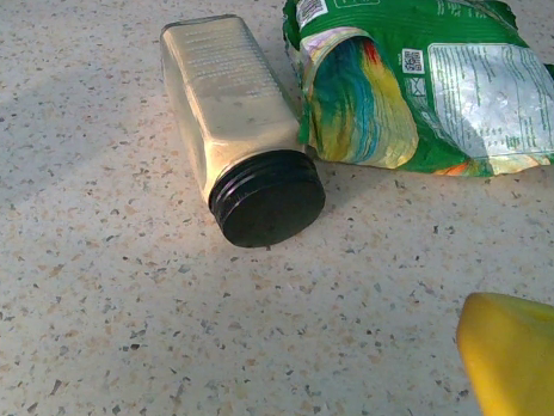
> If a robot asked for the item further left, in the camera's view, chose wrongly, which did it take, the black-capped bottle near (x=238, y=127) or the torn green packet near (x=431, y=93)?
the torn green packet
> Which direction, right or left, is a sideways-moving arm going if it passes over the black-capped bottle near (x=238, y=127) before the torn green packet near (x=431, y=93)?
right
